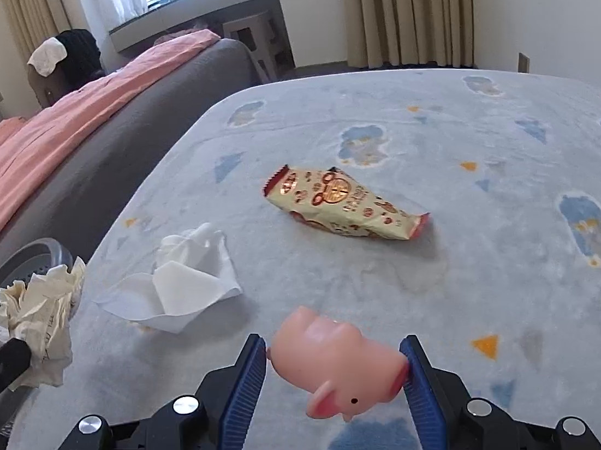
### Give a pixel on a white tissue, and its distance along the optical axis in inches.
<178, 280>, 7.8 in

### Give a pixel on the cream-and-red snack wrapper, and its distance along the optical axis in inches.
<343, 210>, 8.8 in

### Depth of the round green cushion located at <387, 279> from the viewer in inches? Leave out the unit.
Not in view.

### depth from camera for the pink toy pig
[inches] Leave out the unit.
4.1

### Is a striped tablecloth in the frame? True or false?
False.

